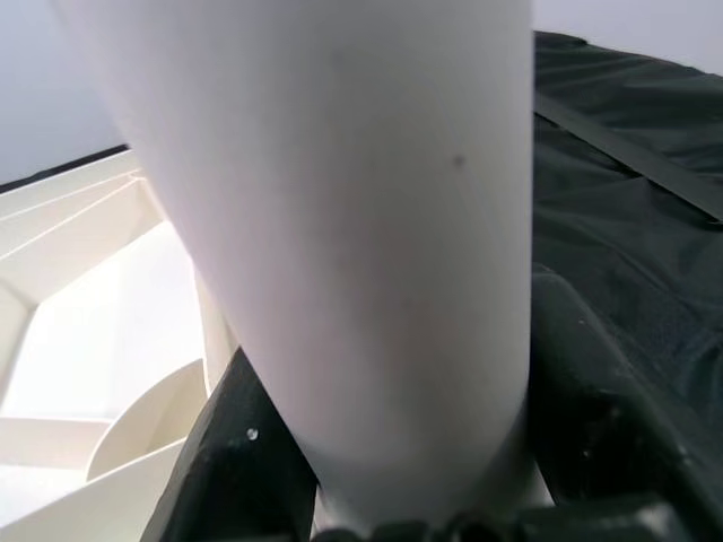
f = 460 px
i need the depth for the surface at (503, 461) About 6.3 cm
dist the surface at (556, 316) to the surface at (175, 38)? About 5.9 cm
How far away from the viewer does the surface at (427, 122) sit? About 5.0 cm
